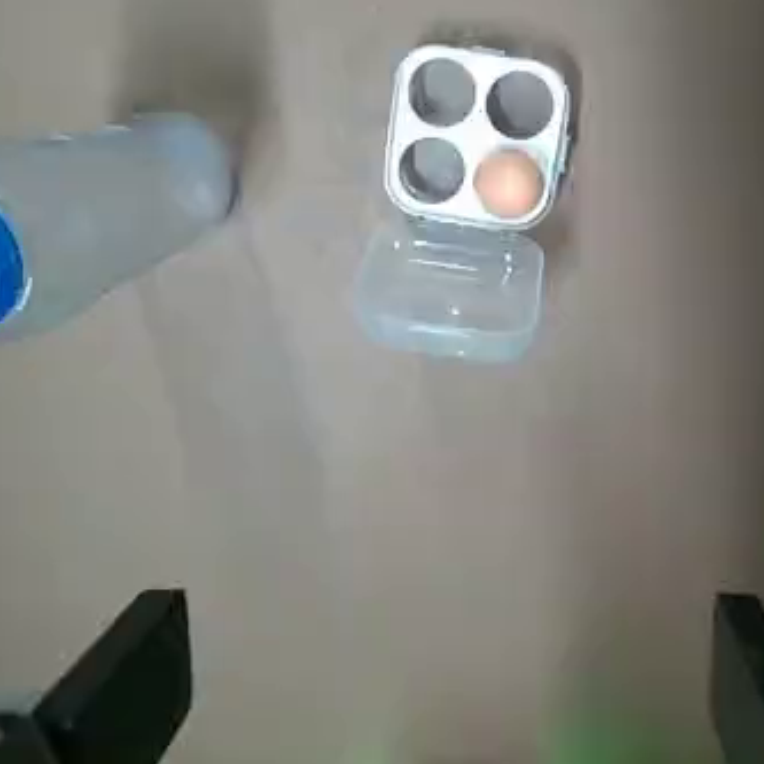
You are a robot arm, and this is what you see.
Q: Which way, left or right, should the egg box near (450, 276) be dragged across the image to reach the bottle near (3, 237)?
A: left
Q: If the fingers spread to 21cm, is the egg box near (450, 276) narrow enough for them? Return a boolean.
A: true
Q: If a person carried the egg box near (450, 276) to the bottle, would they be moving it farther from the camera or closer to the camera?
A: closer
